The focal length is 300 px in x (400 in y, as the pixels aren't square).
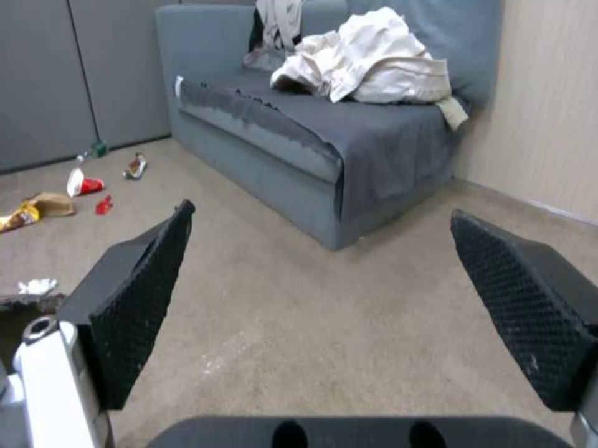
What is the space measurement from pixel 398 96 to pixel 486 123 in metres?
0.471

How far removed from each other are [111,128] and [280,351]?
1.513m

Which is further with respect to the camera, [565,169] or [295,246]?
[565,169]

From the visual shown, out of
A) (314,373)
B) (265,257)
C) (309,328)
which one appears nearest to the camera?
(314,373)

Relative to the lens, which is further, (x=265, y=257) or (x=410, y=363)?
(x=265, y=257)

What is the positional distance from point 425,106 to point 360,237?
1.299 ft

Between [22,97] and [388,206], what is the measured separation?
166.2cm

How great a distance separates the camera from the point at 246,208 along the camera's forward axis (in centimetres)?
114.4

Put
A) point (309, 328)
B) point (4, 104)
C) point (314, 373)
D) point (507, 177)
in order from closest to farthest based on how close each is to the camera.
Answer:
point (314, 373) < point (309, 328) < point (507, 177) < point (4, 104)

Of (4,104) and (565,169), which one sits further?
(4,104)

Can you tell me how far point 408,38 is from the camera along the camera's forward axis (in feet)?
3.176

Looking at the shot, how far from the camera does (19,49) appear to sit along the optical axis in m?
1.333

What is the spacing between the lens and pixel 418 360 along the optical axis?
616mm

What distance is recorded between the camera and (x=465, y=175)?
4.287ft

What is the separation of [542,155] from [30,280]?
5.445 feet

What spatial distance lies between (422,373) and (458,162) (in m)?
0.946

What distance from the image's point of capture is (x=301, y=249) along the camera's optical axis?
36.58 inches

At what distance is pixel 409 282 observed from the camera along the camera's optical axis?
81.0 centimetres

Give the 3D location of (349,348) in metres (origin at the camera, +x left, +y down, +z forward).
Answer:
(-0.100, 0.197, 0.643)

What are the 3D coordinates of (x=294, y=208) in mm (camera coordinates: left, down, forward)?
(26, -40, 1007)

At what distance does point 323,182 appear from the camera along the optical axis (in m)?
0.853

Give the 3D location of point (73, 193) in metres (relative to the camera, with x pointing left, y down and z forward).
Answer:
(0.929, -0.093, 1.217)

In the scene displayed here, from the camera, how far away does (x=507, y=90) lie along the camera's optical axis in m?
1.123
